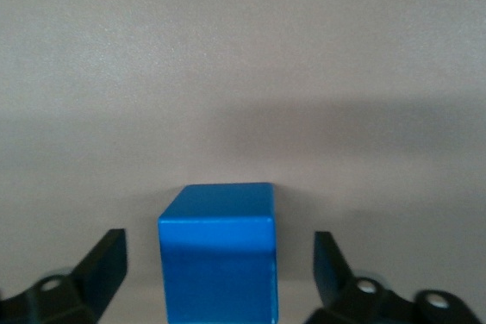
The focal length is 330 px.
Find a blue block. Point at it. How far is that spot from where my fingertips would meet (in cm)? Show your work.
Where the fingertips would meet: pixel (224, 240), depth ≈ 16.4 cm
Blue block: pixel (218, 236), depth ≈ 13.7 cm
Ahead = object depth − fingertip depth = 13.7 − 16.4 = -2.7 cm
Right of the fingertips ≈ -0.1 cm
Down from the fingertips ≈ -1.2 cm
Total distance = √(ahead² + right² + down²) = √((-2.7)² + (-0.1)² + (-1.2)²) = 3.0 cm
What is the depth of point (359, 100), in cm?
17.6
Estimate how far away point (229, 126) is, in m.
0.18
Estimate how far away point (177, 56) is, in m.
0.18
